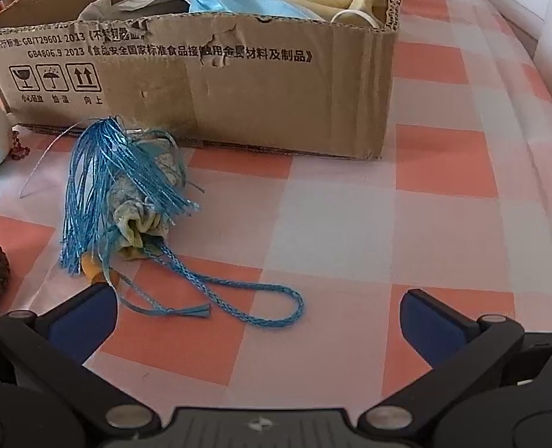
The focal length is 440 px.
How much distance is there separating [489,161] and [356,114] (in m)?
0.088

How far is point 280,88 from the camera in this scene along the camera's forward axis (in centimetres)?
20.2

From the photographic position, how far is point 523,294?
17.4cm

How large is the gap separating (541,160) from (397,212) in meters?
0.108

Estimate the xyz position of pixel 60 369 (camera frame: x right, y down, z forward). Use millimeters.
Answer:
(-37, 26, 68)

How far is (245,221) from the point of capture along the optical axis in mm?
212

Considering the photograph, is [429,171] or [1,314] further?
[429,171]

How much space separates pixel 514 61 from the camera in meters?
0.308

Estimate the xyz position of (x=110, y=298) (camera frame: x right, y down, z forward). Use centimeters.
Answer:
(-4.8, 2.3, 12.3)

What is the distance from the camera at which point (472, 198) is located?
0.695 ft

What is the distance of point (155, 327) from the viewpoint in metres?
0.175

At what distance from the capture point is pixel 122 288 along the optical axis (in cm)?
18.7

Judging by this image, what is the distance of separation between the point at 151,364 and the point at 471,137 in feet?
0.695

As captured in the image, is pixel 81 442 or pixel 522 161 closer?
pixel 81 442

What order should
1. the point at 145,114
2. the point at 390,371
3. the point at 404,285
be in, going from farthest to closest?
1. the point at 145,114
2. the point at 404,285
3. the point at 390,371

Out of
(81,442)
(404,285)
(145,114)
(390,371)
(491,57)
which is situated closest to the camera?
(81,442)

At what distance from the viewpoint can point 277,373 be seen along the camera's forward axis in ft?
0.529

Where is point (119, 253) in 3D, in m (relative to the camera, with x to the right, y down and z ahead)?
(-0.072, 0.015, 0.196)

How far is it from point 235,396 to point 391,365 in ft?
0.195

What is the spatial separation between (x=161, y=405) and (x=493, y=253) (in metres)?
0.157

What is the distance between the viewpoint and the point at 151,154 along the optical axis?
0.676 ft

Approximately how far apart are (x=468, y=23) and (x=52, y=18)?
0.359 metres

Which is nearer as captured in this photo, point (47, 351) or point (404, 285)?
point (47, 351)
